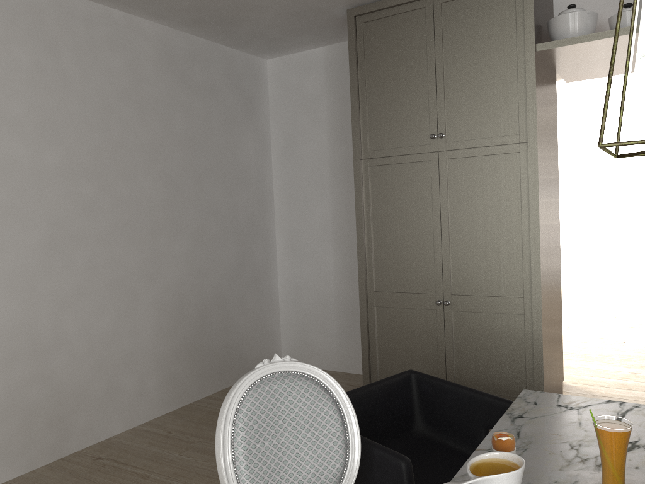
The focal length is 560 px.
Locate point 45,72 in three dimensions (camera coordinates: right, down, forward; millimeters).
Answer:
(-1381, -842, 2781)

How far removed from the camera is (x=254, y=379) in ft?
4.43

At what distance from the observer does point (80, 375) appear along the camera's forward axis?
293 centimetres

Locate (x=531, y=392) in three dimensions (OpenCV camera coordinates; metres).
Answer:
(0.66, 0.48, 1.76)

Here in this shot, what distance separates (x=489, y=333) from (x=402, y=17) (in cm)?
182

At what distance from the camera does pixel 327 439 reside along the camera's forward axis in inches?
53.4

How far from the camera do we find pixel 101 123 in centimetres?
305

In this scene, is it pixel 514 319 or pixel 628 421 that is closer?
pixel 628 421

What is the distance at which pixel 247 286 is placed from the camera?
408 cm

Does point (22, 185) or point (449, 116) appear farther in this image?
point (449, 116)

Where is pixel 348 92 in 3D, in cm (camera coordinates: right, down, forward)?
(18, -105, 394)

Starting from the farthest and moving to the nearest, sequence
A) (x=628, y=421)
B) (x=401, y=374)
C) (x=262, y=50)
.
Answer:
(x=262, y=50) > (x=401, y=374) > (x=628, y=421)

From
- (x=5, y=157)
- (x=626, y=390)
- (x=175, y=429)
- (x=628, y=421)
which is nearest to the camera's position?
(x=628, y=421)

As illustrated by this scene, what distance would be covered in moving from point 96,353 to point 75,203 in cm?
81

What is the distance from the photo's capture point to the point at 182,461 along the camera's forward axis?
2.73 meters

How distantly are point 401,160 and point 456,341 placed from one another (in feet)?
3.50

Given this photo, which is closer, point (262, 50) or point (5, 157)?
point (5, 157)

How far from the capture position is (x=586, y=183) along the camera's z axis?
835 centimetres

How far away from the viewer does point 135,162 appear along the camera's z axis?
3239 mm

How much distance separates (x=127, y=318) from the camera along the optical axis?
318cm

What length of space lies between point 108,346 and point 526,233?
91.2 inches

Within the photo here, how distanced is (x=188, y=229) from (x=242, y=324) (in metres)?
0.85

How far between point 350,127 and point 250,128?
0.75 m
